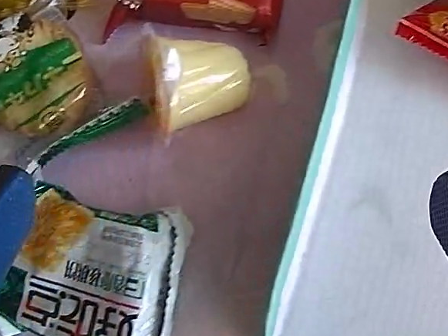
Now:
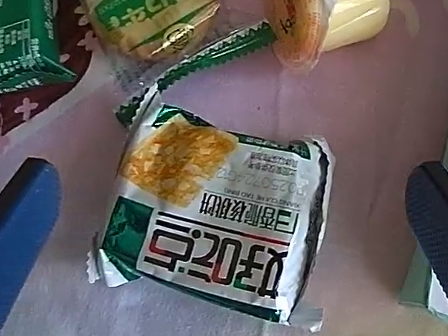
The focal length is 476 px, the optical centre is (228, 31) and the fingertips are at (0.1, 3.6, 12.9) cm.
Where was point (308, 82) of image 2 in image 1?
[176, 153]
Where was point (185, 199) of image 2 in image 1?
[52, 265]
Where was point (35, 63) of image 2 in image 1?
out of view
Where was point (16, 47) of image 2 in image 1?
out of view
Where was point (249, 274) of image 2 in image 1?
[105, 332]
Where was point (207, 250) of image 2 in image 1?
[72, 309]
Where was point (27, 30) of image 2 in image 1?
out of view
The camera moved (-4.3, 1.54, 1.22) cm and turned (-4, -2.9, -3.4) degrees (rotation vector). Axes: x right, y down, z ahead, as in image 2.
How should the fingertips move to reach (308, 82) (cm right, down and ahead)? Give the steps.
Same point in image 1: (176, 153)
Lens distortion: small
With the camera's turn undone = (176, 153) rotated by (4, 2.9, 3.4) degrees = (195, 115)
Shift in x = 195 − 308 = -113 px
Pixels from centre = 195 − 228 = -33 px
Depth = (focal length × move right − pixels from centre × move ahead) / shift = (476 × (-4.3) − (-33) × 1.22) / (-113) = (-2046.8 − (-40.26)) / (-113) = -2006.54 / (-113) = 17.8 cm
Right of the camera = (x − centre x) × depth / focal length = (308 − 228) × 17.8 / 476 = 3.0 cm
Down from the camera = (y − centre y) × depth / focal length = (82 − 31) × 17.8 / 476 = 1.9 cm
From the fingertips = (right, down, depth) − fingertips = (3.0, 1.9, 17.8) − (0.1, 3.6, 12.9) = (2.9, -1.7, 4.9) cm
Between the fingers? no
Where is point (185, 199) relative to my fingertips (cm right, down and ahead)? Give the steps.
Same point in image 1: (52, 265)
Lens distortion: too large to triangulate
Depth by eye ≈ 13.3 cm
Right of the camera ≈ -1.3 cm
Down from the camera ≈ 4.9 cm
From the fingertips = (right, down, depth) − fingertips = (-1.3, 4.9, 13.3) − (0.1, 3.6, 12.9) = (-1.4, 1.3, 0.4) cm
Between the fingers? maybe
